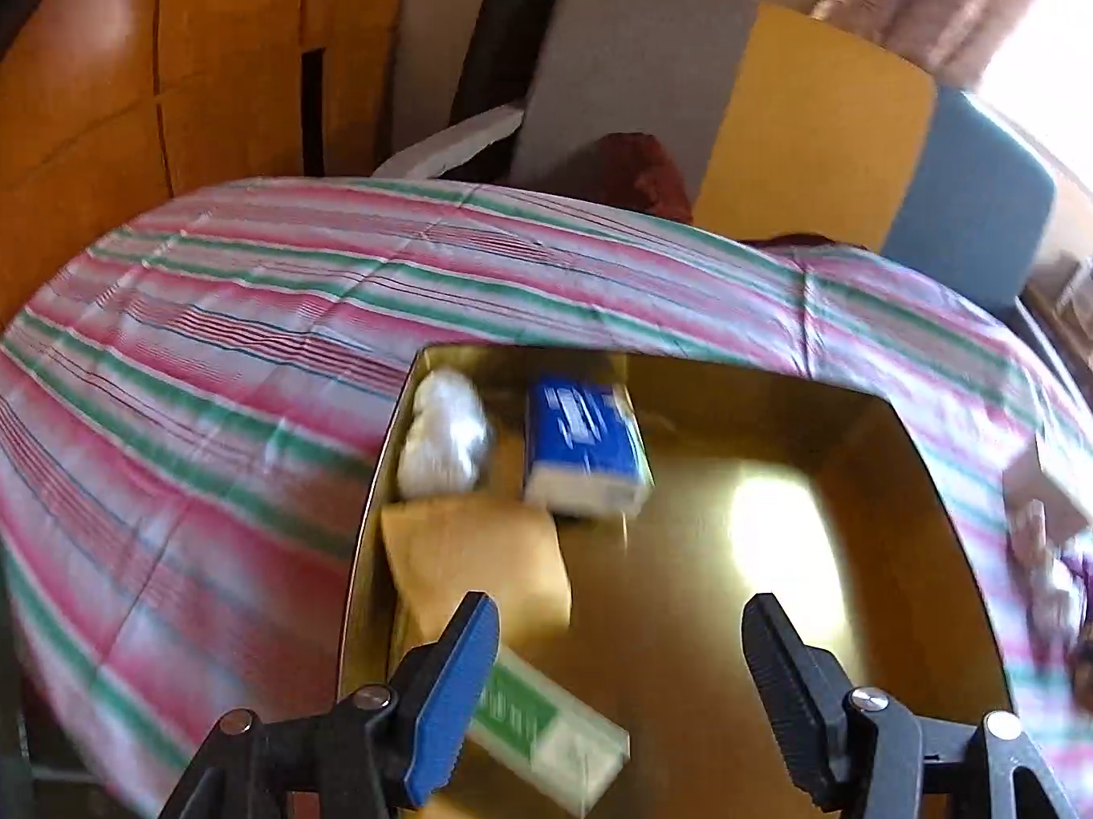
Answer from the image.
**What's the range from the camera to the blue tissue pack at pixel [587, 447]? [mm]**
Around 217 millimetres.

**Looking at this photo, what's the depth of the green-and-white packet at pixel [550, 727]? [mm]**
Around 153 millimetres.

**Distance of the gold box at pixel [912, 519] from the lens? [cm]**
Around 24.7 centimetres.

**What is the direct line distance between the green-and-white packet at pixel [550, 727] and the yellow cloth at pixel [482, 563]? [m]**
Around 0.067 metres.

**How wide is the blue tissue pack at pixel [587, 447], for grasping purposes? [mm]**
Around 54 millimetres.

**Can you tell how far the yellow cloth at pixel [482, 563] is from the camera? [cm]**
Around 18.3 centimetres.

